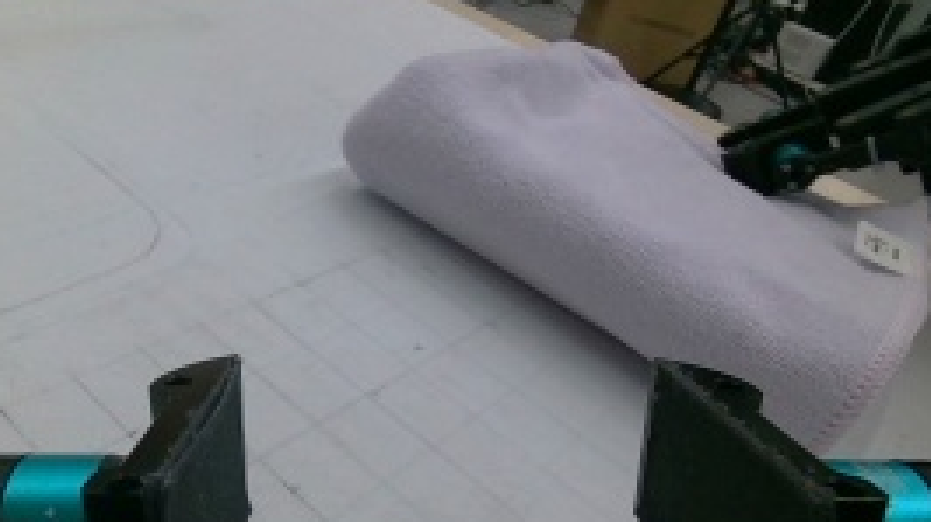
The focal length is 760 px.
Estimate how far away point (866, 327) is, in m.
0.211
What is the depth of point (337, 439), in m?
0.195
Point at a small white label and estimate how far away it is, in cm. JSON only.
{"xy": [883, 246], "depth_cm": 26.0}
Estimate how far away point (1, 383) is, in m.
0.185
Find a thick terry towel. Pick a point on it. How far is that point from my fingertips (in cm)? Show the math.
Where the fingertips would meet: at (436, 428), depth: about 11.4 cm
Thick terry towel: at (516, 141), depth: about 25.4 cm
Ahead = object depth - fingertip depth = 25.4 - 11.4 = 14.0 cm
Right of the fingertips: about 3.9 cm
Down from the fingertips: about -8.7 cm
Distance = sqrt(ahead^2 + right^2 + down^2) = sqrt(14.0^2 + 3.9^2 + (-8.7)^2) = 16.9 cm
